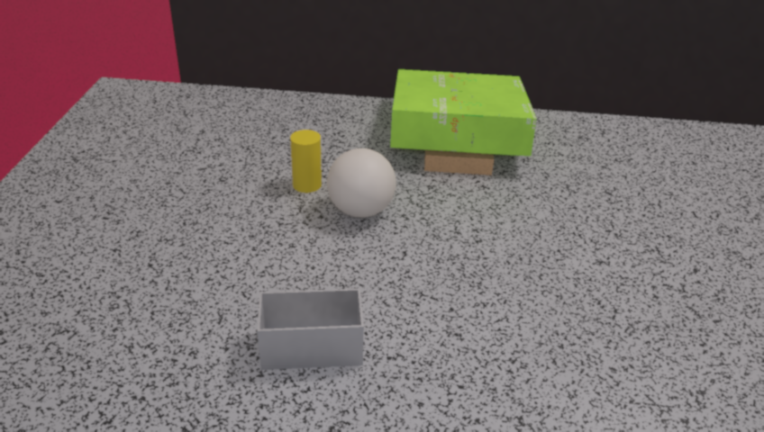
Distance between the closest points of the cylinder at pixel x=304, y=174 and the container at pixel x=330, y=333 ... 20 cm
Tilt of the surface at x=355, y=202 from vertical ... 1°
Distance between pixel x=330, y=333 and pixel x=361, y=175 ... 18 cm
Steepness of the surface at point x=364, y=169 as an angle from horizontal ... 35°
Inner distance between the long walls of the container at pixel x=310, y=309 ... 4 cm
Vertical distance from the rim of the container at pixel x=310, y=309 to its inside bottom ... 4 cm
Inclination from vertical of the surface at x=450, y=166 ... 0°
